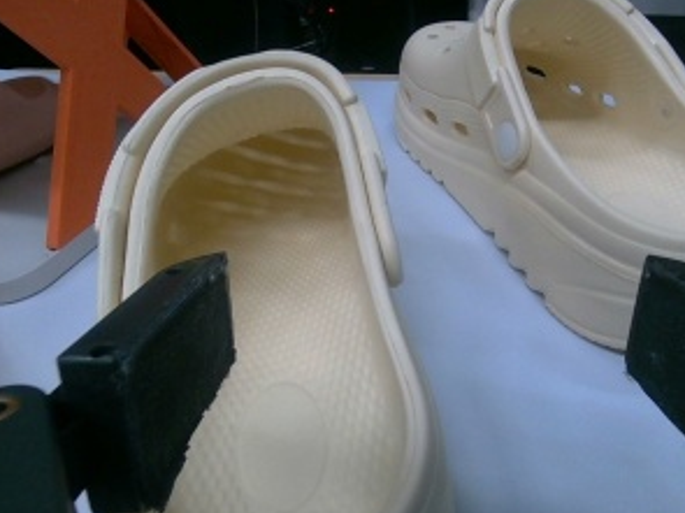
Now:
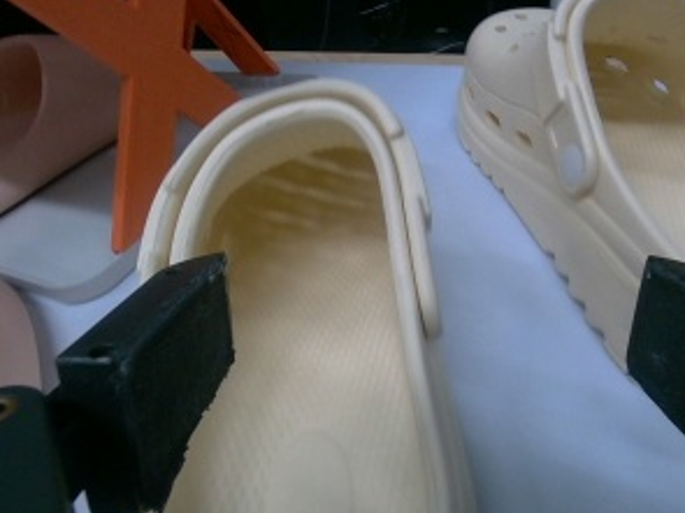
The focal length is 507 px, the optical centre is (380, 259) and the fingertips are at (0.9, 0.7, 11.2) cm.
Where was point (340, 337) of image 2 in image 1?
[300, 302]
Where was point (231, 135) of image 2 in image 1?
[190, 100]
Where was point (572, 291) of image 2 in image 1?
[512, 261]
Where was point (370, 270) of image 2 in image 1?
[324, 245]
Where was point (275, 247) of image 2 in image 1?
[225, 233]
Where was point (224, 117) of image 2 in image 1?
[181, 83]
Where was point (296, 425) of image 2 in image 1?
[261, 380]
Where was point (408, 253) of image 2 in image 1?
[367, 206]
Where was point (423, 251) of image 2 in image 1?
[383, 206]
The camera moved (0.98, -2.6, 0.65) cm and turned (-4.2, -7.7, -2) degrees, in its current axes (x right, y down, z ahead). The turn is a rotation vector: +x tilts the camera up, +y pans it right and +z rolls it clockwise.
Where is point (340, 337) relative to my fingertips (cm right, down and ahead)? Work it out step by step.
Same point in image 1: (300, 302)
Lens distortion: small
Without the rotation = (300, 302) rotated by (4.2, 7.7, 2) degrees = (368, 263)
Disparity in y = 263 - 337 = -74 px
Pixels from centre = 263 - 259 = 4 px
Depth = (focal length × move down - pixels from centre × move ahead) / disparity = (507 × (-2.6) - 4 × 0.65) / (-74) = (-1318.2 - 2.6) / (-74) = -1320.8 / (-74) = 17.8 cm
Right of the camera = (x - centre x) × depth / focal length = (340 - 380) × 17.8 / 507 = -1.4 cm
Down from the camera = (y - centre y) × depth / focal length = (337 - 259) × 17.8 / 507 = 2.7 cm
Offset = (right, down, depth) - fingertips = (-1.4, 2.7, 17.8) - (0.9, 0.7, 11.2) = (-2.3, 2.0, 6.6) cm
Would the fingertips close on that exact spot? no
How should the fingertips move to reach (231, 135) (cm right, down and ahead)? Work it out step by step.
Same point in image 1: (190, 100)
Lens distortion: small
Without the rotation = (190, 100) rotated by (4.2, 7.7, 2) degrees = (267, 60)
Disparity in y = 60 - 135 = -75 px
Pixels from centre = 60 - 259 = -199 px
Depth = (focal length × move down - pixels from centre × move ahead) / disparity = (507 × (-2.6) - (-199) × 0.65) / (-75) = (-1318.2 - (-129.35)) / (-75) = -1188.85 / (-75) = 15.9 cm
Right of the camera = (x - centre x) × depth / focal length = (231 - 380) × 15.9 / 507 = -4.7 cm
Down from the camera = (y - centre y) × depth / focal length = (135 - 259) × 15.9 / 507 = -3.9 cm
Offset = (right, down, depth) - fingertips = (-4.7, -3.9, 15.9) - (0.9, 0.7, 11.2) = (-5.6, -4.6, 4.7) cm
Would the fingertips close on that exact spot? no
